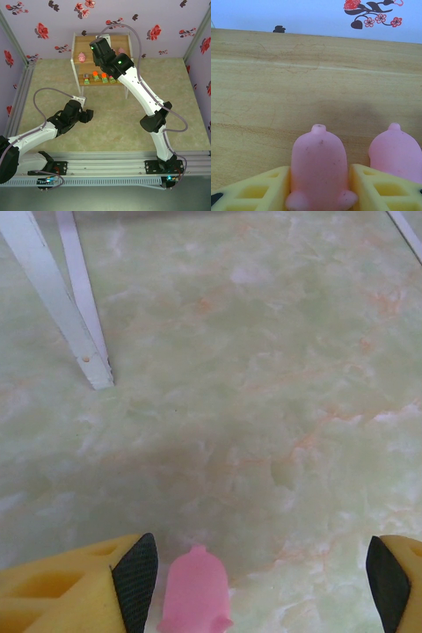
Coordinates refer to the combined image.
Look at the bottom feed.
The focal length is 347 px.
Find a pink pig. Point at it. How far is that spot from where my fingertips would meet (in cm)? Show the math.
Where the fingertips would meet: at (263, 529), depth: about 9.5 cm
Pink pig: at (195, 592), depth: about 15.4 cm
Forward = object depth - fingertip depth = 15.4 - 9.5 = 5.9 cm
Right of the fingertips: about -3.0 cm
Down from the fingertips: about 4.7 cm
Straight-line distance = sqrt(forward^2 + right^2 + down^2) = sqrt(5.9^2 + (-3.0)^2 + 4.7^2) = 8.1 cm
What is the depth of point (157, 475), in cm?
19.6
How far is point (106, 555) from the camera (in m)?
0.075
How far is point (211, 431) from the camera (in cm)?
21.2
